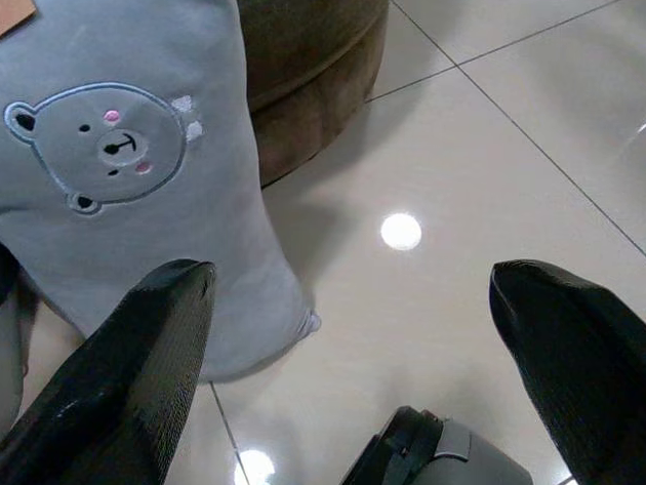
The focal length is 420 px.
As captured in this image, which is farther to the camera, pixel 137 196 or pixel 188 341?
pixel 137 196

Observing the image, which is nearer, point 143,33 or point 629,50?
point 143,33

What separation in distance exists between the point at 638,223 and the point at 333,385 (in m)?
0.461

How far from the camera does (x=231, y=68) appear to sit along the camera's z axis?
0.246 m

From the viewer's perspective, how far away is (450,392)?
0.449 m

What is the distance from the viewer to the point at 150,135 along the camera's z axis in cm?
22.9

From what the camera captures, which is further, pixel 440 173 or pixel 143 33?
pixel 440 173

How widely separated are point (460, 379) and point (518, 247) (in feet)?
0.639

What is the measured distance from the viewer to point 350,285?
515mm

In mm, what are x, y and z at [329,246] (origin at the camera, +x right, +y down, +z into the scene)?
(8, 5, 541)

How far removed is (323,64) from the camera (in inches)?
16.67

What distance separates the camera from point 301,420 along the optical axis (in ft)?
1.452

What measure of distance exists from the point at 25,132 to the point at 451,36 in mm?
726

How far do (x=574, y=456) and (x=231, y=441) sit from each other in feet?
1.401

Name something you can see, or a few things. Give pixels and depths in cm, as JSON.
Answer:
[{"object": "pillow", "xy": [118, 171], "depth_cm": 23.5}]

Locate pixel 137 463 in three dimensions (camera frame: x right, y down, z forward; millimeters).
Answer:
(-28, 34, 63)

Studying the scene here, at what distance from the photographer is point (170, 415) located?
2.93 inches

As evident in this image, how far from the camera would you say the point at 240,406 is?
45.3cm
